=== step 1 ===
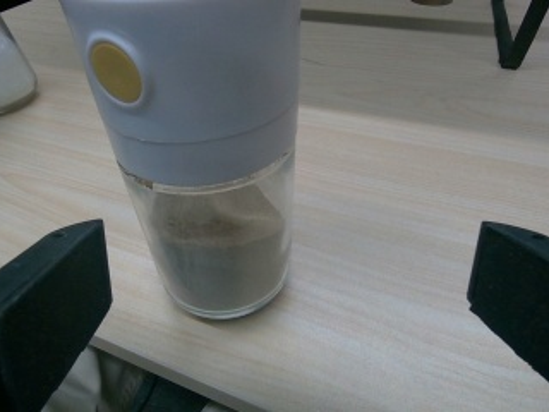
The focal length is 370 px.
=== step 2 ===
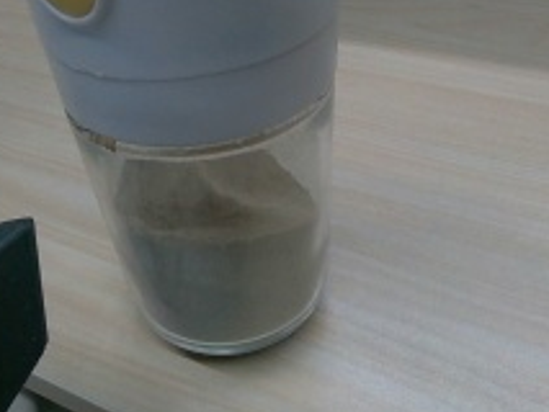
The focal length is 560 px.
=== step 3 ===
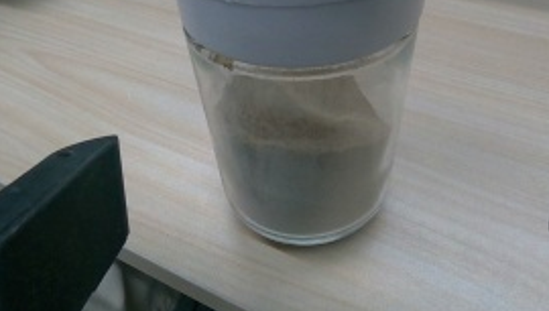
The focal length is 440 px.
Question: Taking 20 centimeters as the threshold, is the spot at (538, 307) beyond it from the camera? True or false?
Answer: false

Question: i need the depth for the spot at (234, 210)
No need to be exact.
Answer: roughly 13 centimeters

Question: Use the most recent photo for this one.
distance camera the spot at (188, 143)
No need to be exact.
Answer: roughly 17 centimeters

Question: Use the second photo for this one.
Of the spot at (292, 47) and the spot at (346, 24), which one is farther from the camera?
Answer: the spot at (346, 24)

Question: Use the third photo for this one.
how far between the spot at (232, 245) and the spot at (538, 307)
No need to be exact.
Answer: roughly 8 centimeters

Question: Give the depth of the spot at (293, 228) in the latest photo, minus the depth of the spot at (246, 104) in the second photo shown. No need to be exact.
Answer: 4 centimeters

